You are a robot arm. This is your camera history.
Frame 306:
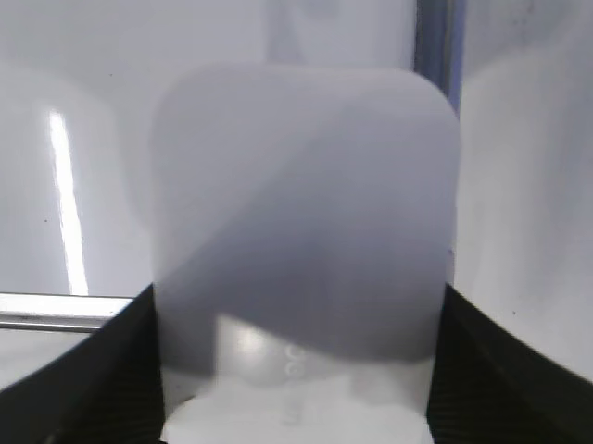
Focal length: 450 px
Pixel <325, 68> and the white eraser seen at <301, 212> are 11.8 centimeters apart.
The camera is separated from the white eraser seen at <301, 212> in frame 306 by 9.6 centimeters.
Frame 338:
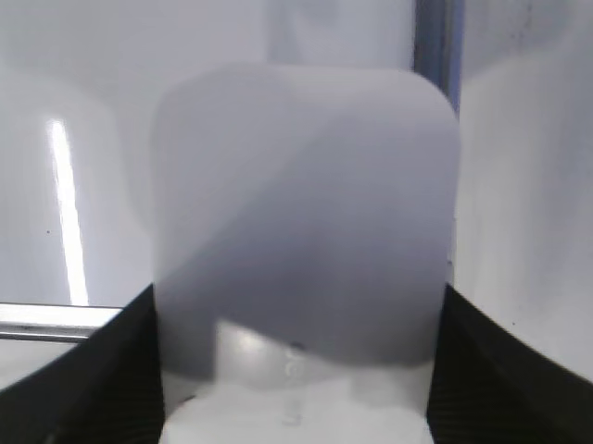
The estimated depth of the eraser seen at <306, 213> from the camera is 9.1 centimeters.
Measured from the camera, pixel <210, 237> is 9.2 centimeters away.
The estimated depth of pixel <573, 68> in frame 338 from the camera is 19.0 centimeters.
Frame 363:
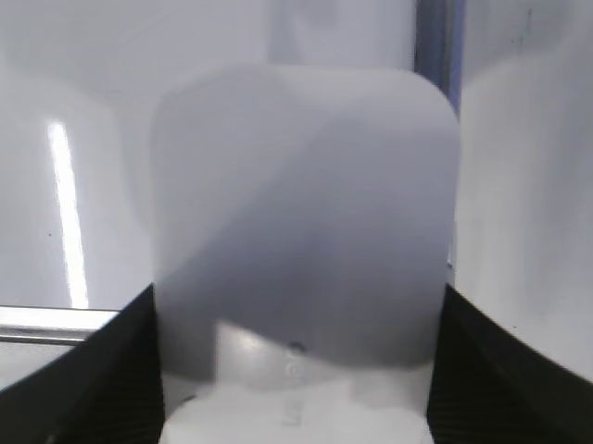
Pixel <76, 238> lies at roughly 22.7 centimeters from the camera.
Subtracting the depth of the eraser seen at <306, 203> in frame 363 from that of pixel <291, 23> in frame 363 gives 10.5 centimeters.
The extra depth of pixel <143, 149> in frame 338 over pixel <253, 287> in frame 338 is 12.0 centimeters.
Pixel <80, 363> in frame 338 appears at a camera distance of 7.8 centimeters.
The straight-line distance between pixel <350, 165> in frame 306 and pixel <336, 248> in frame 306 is 1.8 centimeters.
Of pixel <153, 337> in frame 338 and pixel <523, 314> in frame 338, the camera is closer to pixel <153, 337> in frame 338.
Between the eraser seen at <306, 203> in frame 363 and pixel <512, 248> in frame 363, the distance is 15.6 centimeters.
